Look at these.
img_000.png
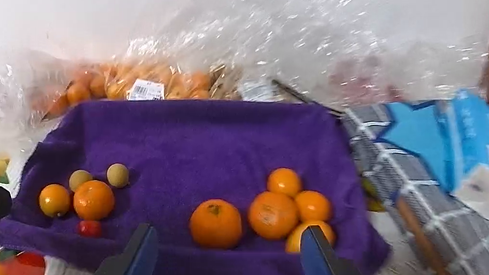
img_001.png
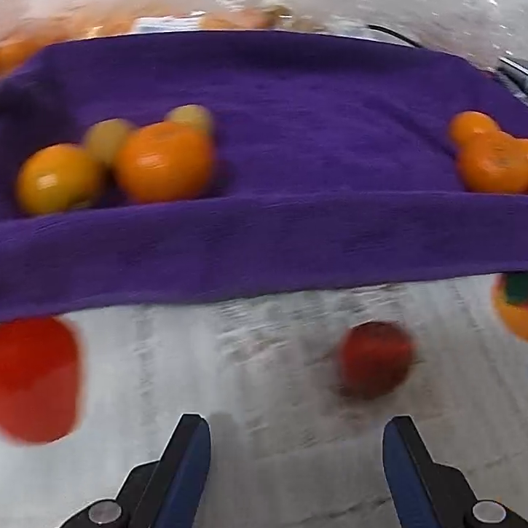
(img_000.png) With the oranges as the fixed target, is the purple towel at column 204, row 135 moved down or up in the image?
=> Down.
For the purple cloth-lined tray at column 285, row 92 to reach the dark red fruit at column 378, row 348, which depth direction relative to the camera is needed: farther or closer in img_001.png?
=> Closer.
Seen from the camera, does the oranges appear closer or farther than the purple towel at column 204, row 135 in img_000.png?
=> Closer.
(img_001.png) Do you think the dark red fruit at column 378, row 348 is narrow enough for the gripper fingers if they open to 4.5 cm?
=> Yes.
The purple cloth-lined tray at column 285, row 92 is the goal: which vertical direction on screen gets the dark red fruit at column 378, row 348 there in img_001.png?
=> Up.
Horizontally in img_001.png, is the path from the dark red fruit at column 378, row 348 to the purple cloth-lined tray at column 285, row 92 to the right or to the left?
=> Left.
